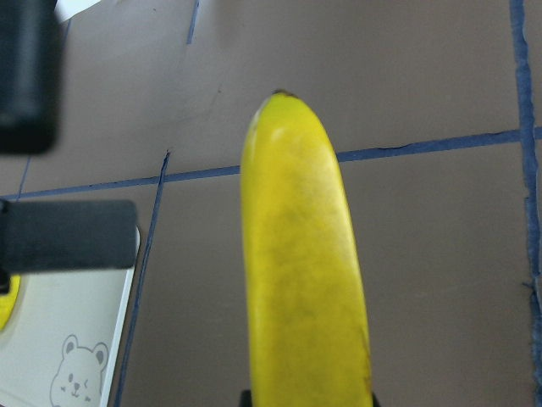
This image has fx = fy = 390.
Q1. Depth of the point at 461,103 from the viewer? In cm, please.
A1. 32.1

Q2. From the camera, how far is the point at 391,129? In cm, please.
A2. 34.9

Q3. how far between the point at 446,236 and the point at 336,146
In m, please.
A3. 0.132

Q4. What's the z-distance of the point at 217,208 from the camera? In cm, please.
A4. 44.1

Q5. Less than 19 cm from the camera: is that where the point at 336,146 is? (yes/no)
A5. no

